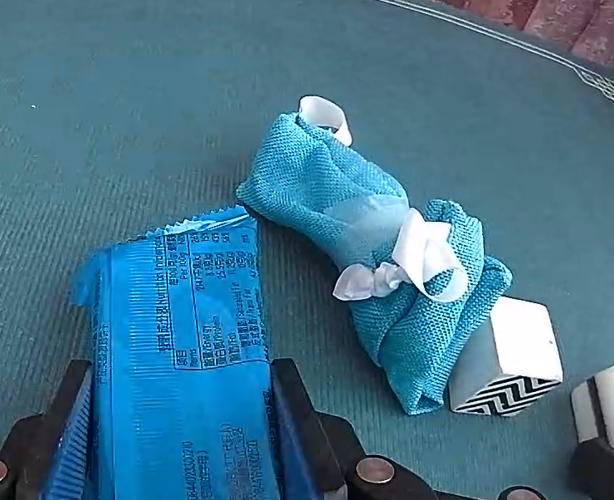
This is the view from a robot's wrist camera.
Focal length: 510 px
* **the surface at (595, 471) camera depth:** 15.7 centimetres.
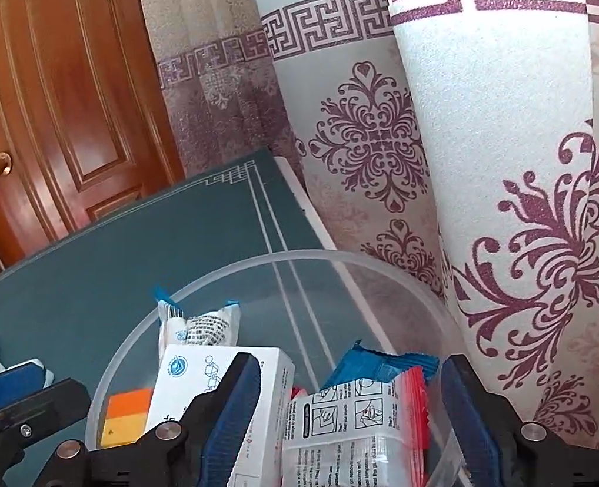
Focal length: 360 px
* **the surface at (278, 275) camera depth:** 26.6 centimetres.
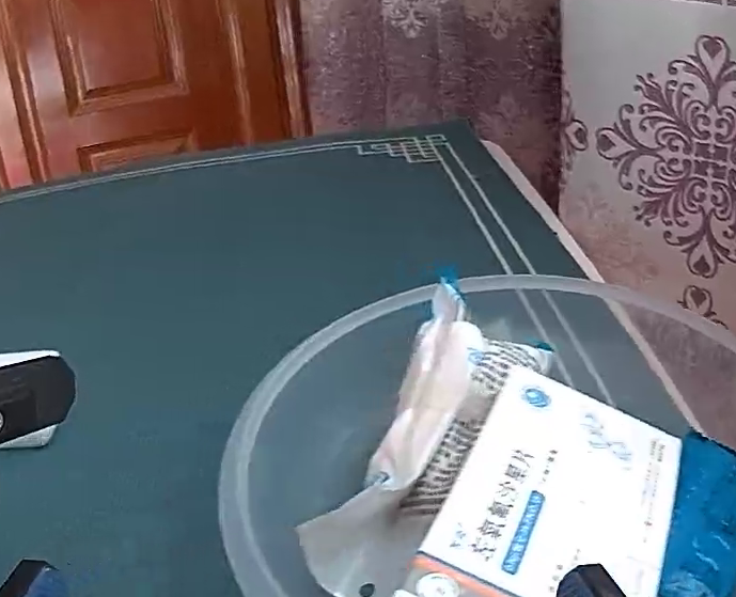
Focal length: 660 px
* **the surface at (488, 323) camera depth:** 30.2 centimetres.
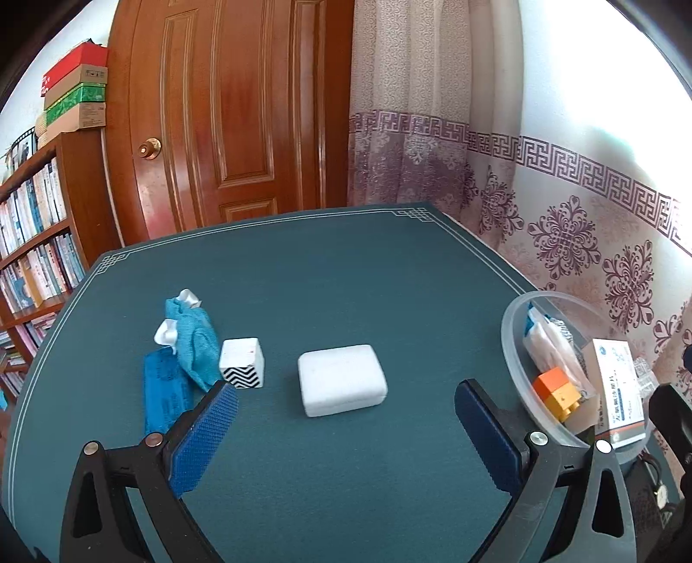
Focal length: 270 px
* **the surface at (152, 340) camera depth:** 23.7 centimetres.
